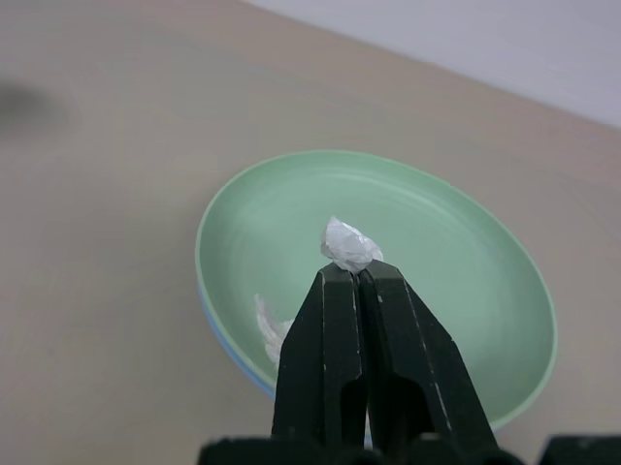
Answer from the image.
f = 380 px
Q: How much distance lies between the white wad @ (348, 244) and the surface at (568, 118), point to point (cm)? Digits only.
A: 52
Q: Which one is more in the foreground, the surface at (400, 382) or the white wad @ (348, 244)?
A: surface at (400, 382)
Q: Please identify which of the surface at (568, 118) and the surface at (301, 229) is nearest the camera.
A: surface at (301, 229)
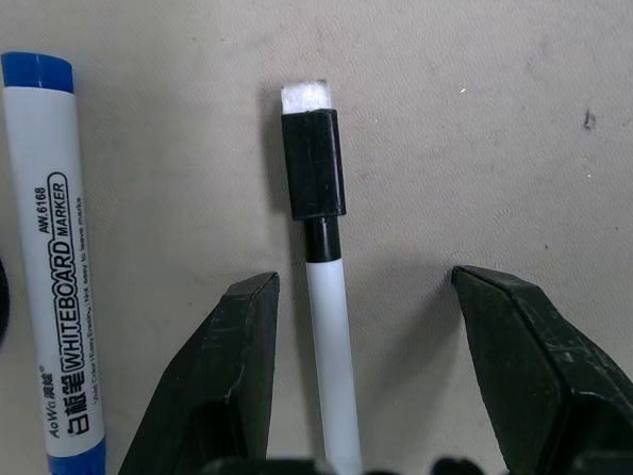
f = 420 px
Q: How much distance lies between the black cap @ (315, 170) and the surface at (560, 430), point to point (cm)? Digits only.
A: 7
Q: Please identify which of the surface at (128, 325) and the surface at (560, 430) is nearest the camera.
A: surface at (560, 430)
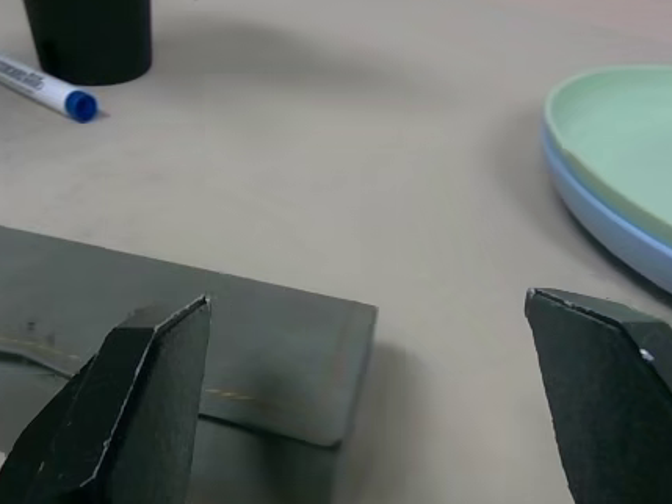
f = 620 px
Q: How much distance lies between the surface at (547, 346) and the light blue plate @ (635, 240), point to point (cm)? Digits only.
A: 11
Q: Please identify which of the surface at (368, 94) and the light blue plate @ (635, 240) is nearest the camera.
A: light blue plate @ (635, 240)
